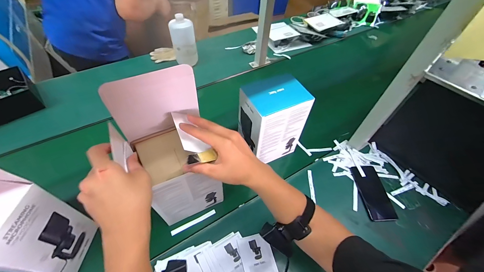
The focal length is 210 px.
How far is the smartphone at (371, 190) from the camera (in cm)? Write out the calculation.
Edge pixels: (361, 166), (385, 220)
Physical size across the line of sight ≈ 16.9 cm
Size in the image = √((385 - 361)² + (220 - 166)²) = 59 px
Depth = focal length · physical size / size in the image = 210 · 16.9 / 59 = 60.2 cm
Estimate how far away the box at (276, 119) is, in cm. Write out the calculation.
Edge pixels: (277, 75), (277, 159)
Physical size across the line of sight ≈ 23.5 cm
Size in the image = 159 - 75 = 84 px
Depth = focal length · physical size / size in the image = 210 · 23.5 / 84 = 58.8 cm
